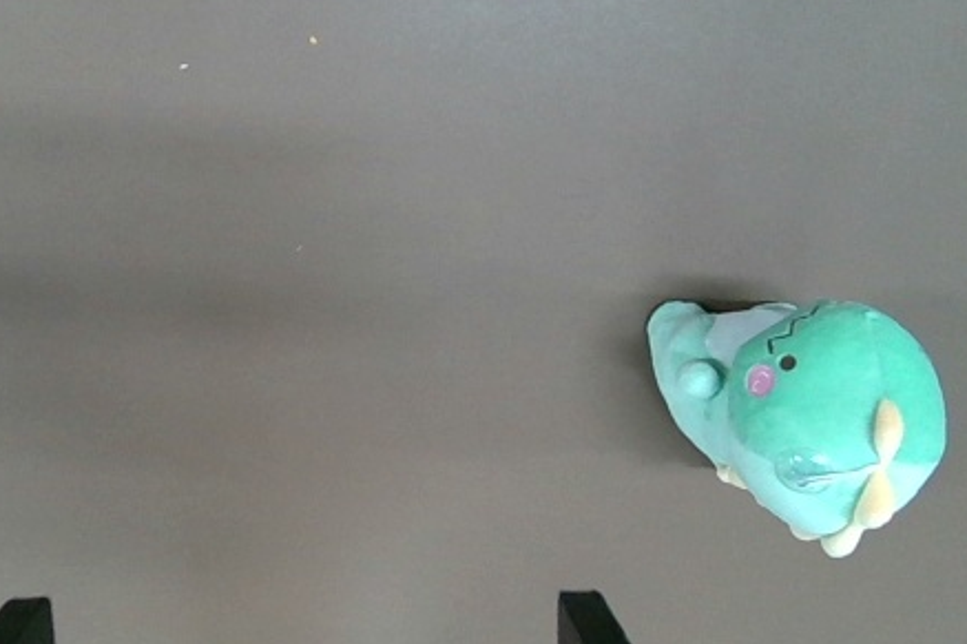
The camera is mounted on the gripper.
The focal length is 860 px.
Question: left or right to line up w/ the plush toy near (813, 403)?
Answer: right

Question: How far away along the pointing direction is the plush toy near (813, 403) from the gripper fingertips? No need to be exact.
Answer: 26 centimetres

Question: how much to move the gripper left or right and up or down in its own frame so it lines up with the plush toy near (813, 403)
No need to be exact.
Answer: right: 24 centimetres / down: 2 centimetres

